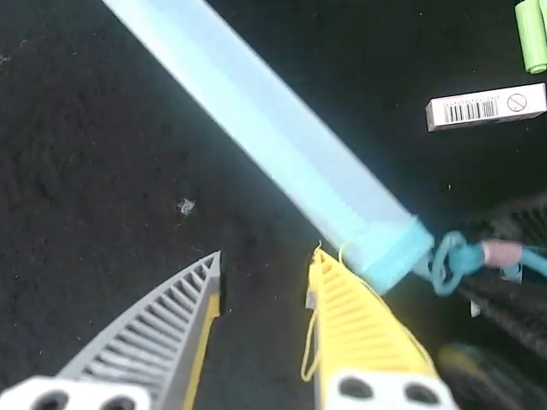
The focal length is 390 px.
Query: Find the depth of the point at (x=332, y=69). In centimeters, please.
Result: approx. 25.4 centimeters
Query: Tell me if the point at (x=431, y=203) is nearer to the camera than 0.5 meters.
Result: yes
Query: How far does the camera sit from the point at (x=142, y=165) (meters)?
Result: approx. 0.267 meters
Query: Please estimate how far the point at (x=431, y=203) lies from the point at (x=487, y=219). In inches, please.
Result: approx. 3.1 inches
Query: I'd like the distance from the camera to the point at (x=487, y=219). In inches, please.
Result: approx. 6.4 inches
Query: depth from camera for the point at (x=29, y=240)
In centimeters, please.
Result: approx. 27.1 centimeters
